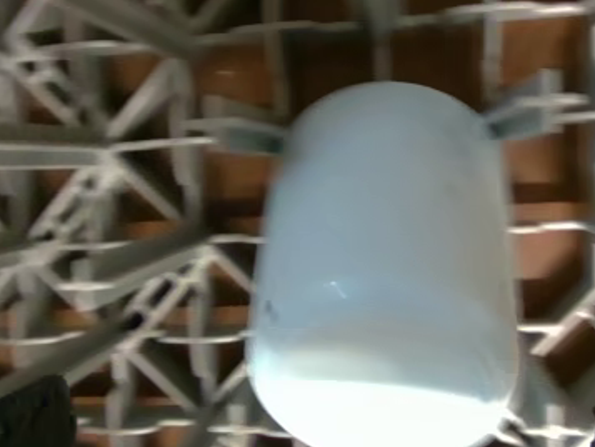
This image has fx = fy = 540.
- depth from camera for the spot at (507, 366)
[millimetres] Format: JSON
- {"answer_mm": 113}
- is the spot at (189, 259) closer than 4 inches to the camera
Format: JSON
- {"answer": false}
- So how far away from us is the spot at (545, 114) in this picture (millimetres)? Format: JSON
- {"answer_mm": 112}
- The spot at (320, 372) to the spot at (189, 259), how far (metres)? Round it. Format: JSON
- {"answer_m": 0.10}
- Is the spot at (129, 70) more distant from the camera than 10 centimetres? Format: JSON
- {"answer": true}
